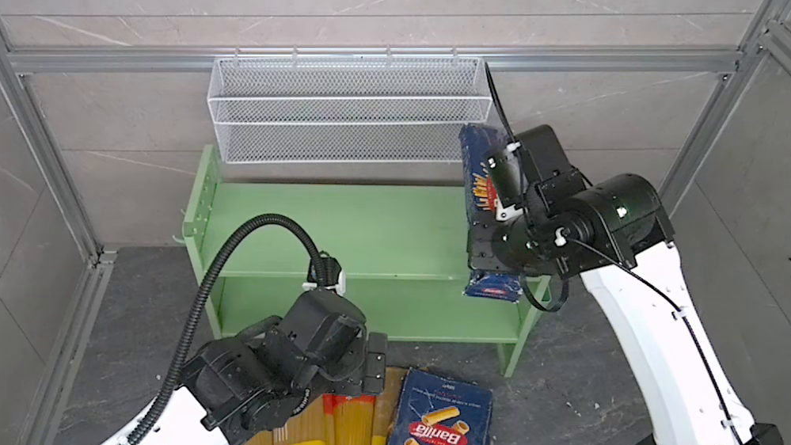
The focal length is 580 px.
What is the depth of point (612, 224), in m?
0.457
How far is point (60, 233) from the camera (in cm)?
118.6
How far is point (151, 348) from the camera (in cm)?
107.0
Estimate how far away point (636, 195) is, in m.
0.471
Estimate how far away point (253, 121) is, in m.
0.952
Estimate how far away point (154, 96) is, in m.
1.000
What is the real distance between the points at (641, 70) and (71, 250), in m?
1.134
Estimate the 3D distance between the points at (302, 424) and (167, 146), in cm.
56.6
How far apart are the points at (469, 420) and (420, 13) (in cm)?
63.1
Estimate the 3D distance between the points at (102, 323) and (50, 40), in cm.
49.7
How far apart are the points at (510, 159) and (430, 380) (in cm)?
46.8
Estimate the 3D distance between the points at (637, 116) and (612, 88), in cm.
8.6
